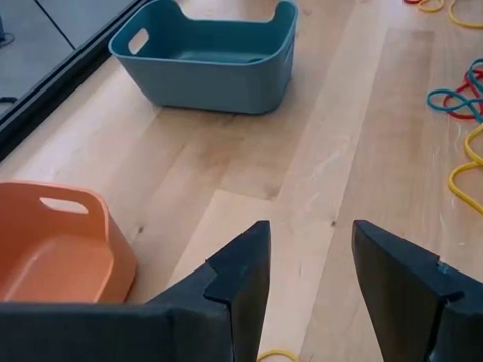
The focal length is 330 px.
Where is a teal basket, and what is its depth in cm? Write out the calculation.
Location: (208, 64)
Edge pixels: (114, 55), (292, 57)
Size in the image = sqrt((292 - 114)^2 + (57 - 55)^2) = 178 px
True size: about 14.5 cm
Depth = focal length * true size / size in the image = 330 * 14.5 / 178 = 26.9 cm
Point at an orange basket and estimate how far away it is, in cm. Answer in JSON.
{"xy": [42, 252], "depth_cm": 22.7}
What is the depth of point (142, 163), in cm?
27.3
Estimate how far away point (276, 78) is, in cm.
26.6
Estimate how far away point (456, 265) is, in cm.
19.9
